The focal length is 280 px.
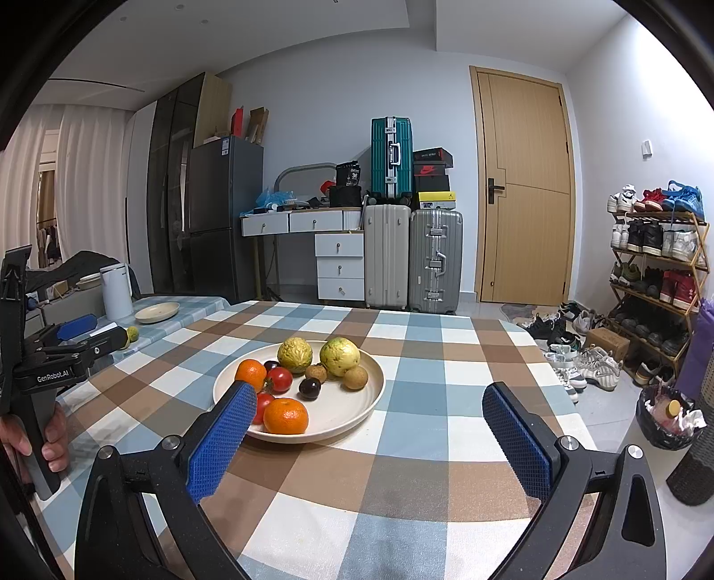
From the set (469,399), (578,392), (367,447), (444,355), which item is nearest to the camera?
(367,447)

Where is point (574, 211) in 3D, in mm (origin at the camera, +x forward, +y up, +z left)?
(1812, 867, -1812)

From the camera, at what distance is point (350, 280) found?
6.232 feet

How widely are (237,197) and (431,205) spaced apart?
4.942 feet

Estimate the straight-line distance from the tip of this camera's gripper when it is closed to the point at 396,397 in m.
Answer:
0.191

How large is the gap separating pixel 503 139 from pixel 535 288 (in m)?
1.338

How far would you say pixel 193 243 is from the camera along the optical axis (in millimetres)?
2017

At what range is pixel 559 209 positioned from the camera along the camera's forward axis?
1858 millimetres

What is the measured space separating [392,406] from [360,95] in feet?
8.339

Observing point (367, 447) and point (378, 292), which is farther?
point (378, 292)

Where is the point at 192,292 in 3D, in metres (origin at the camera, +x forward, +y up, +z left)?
(2.210, 0.159, 1.692)

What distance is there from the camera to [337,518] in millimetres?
154

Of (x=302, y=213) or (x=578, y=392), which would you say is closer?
(x=578, y=392)

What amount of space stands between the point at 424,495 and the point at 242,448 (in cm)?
16.8

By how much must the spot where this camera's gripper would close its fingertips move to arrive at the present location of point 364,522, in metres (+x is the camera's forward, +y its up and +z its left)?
(0.022, -0.115, 0.005)

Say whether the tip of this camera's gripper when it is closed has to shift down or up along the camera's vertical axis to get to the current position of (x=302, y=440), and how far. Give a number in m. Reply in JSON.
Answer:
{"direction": "down", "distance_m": 0.074}

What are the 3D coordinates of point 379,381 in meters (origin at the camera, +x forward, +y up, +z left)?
(0.303, -0.082, -0.010)

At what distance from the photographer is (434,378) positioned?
344 mm

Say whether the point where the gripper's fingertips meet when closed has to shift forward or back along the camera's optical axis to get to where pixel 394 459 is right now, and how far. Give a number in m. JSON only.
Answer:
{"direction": "forward", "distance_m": 0.085}

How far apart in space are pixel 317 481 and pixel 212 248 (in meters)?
2.285

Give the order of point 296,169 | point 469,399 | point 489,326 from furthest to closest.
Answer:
point 296,169
point 489,326
point 469,399

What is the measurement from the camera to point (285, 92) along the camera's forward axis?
194.8cm

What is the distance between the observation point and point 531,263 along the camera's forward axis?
2065 mm

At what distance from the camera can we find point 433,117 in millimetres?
1841

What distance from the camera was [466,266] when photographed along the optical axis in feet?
7.183

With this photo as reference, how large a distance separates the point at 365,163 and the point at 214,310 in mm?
1747

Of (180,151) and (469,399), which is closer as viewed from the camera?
(469,399)
